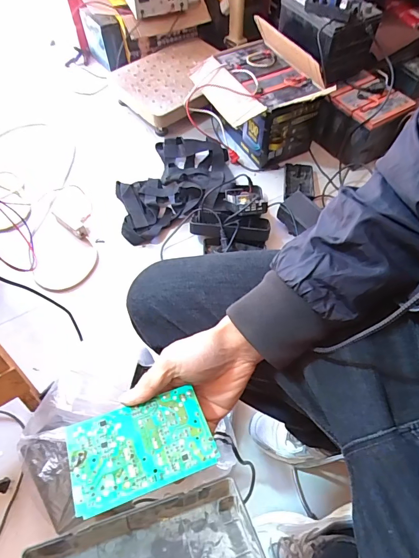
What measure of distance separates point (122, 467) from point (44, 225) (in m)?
0.813

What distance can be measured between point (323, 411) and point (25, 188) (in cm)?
104.8

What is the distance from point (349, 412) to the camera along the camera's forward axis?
14.12 inches

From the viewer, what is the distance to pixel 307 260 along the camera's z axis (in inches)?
13.84

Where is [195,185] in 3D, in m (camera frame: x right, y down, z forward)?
(-0.039, -0.264, 1.013)

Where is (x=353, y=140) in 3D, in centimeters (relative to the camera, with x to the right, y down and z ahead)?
(40.6, -39.0, 100.9)

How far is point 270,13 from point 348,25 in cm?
66.2

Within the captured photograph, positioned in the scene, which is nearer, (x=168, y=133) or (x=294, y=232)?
(x=294, y=232)

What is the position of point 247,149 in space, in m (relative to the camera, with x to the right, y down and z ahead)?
(0.124, -0.417, 1.149)

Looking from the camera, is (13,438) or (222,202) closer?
(13,438)

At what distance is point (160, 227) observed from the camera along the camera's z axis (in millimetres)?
988

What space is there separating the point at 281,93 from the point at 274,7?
0.698 metres

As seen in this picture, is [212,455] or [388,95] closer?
[212,455]

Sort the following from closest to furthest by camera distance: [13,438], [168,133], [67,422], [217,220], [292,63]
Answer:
[67,422] → [13,438] → [217,220] → [292,63] → [168,133]

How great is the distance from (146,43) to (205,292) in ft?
3.955

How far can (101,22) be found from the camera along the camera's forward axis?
1.190 meters

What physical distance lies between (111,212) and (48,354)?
1.409 feet

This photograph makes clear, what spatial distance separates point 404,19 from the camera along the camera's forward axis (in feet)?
3.840

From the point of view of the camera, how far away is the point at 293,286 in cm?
35.4

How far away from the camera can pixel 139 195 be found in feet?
3.302

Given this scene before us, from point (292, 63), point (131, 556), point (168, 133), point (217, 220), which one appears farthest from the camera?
point (168, 133)

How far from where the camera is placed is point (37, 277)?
89.5cm

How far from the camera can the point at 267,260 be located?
44.9cm
